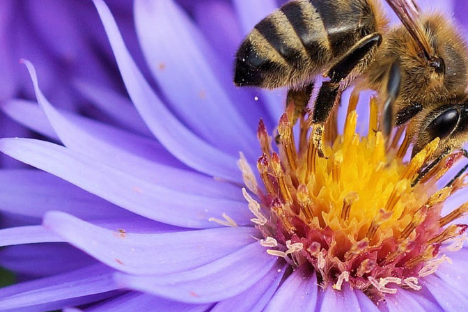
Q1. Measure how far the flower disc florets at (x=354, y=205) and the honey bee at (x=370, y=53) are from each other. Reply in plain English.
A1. I get 0.8cm.

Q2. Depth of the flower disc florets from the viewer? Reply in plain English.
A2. Roughly 9.1cm from the viewpoint.

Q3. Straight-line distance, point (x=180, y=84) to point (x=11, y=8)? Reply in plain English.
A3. roughly 1.6cm

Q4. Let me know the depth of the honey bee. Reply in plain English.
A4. Approximately 9.0cm.

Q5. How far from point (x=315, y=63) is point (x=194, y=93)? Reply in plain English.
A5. The distance is about 0.8cm.

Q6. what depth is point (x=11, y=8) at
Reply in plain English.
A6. Estimated at 10.2cm.

